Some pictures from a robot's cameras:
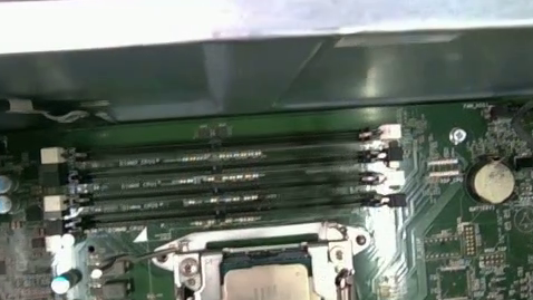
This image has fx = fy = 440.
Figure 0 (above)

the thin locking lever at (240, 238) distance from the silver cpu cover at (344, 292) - 5.5 cm.
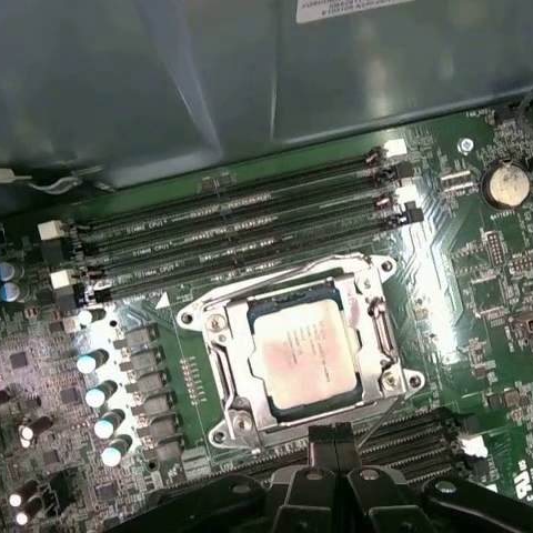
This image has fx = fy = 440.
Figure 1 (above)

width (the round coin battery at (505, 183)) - 2.3 cm.
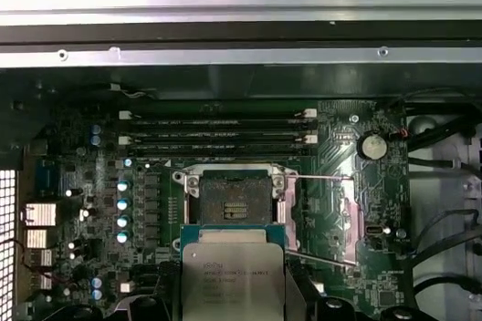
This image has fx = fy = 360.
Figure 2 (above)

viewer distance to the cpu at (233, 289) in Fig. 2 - 15.0 cm.
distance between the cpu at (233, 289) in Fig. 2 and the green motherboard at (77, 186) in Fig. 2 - 19.5 cm.
